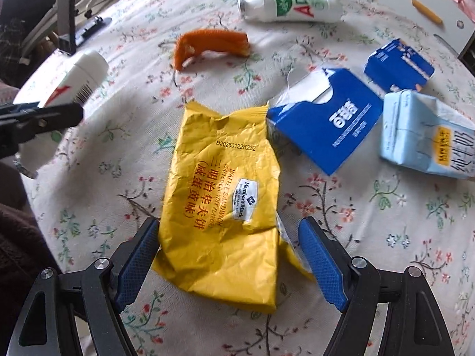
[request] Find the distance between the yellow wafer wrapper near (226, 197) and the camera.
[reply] 11.4 cm
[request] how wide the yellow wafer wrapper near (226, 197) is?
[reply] 6.0 cm
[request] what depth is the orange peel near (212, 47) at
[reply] 16.1 cm
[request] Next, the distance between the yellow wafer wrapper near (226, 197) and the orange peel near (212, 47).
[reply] 12.6 cm
